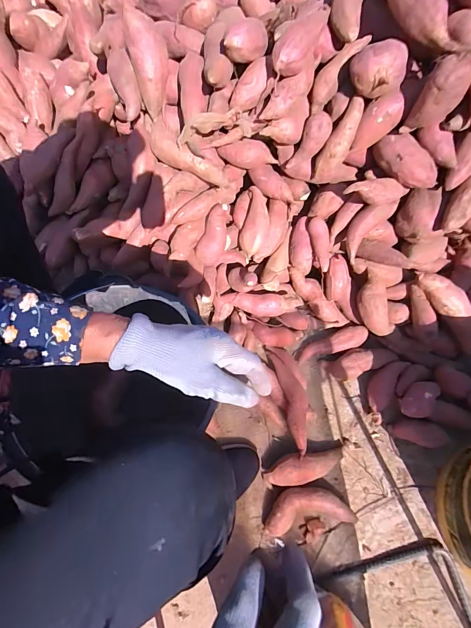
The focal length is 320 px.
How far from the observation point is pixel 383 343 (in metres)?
0.70

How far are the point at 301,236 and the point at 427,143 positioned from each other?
25.5 cm

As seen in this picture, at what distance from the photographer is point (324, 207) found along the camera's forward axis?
0.64 meters

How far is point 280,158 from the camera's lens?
625 millimetres

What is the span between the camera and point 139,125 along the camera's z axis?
63.5cm

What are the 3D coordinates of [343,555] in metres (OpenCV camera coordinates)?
(0.199, 0.447, 0.599)

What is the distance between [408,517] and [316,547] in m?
0.19

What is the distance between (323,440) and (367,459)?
0.303 ft

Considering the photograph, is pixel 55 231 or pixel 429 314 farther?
pixel 55 231

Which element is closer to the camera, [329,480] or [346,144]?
[346,144]

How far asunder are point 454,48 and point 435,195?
0.693 ft

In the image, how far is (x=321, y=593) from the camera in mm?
540

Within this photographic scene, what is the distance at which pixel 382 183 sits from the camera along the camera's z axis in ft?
1.83

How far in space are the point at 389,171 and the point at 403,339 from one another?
0.34 m

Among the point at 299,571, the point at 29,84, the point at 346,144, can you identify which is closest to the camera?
the point at 299,571

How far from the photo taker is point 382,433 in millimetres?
666

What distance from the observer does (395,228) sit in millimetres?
628

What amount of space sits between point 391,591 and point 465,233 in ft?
2.21

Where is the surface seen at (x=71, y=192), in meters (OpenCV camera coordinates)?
(-0.347, -0.259, 0.686)

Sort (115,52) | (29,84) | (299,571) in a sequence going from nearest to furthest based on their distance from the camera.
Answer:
(299,571) < (115,52) < (29,84)

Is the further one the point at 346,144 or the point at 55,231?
the point at 55,231

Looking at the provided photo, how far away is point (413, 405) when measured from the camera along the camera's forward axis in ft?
1.96

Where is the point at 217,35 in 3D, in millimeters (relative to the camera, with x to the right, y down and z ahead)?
(-31, -481, 558)
